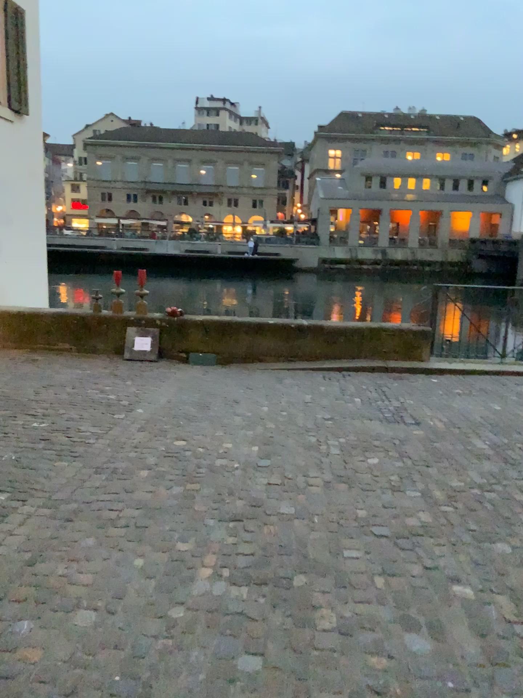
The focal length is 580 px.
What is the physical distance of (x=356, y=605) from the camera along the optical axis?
2277 millimetres

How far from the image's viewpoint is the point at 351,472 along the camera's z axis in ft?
12.4

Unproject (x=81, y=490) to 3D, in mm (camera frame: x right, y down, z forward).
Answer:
(-1041, 870, 3357)

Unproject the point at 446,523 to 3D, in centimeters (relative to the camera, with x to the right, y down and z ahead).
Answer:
(98, 96, 303)

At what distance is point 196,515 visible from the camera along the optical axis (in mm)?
3053

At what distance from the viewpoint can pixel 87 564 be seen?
2.53 m

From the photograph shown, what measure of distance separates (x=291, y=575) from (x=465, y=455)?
7.03 feet

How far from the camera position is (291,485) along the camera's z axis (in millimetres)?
3508

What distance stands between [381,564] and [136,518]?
126 centimetres

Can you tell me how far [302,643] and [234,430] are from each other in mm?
2640

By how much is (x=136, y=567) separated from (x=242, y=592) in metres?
0.50

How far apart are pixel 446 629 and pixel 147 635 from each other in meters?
1.10

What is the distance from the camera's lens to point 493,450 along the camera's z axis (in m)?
4.28

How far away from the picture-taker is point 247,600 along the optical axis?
7.48ft

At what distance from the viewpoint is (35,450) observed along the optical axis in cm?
405

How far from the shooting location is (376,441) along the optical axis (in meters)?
4.41

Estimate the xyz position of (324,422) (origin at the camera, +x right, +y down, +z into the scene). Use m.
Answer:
(0.54, 0.69, 4.88)

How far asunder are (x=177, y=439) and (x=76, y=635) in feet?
7.78
